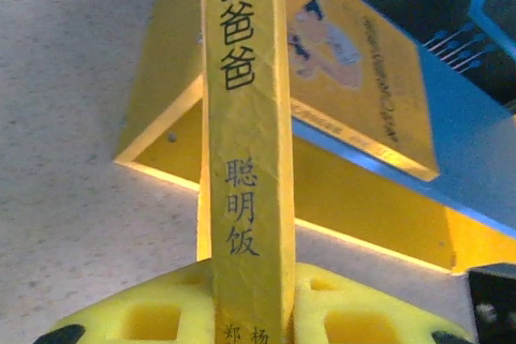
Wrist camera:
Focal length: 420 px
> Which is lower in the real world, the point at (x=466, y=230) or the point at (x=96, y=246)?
The point at (x=96, y=246).
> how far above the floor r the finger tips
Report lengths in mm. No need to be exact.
242 mm.
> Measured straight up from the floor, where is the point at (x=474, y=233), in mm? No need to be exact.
47 mm.
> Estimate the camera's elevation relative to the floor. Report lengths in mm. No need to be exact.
320 mm.
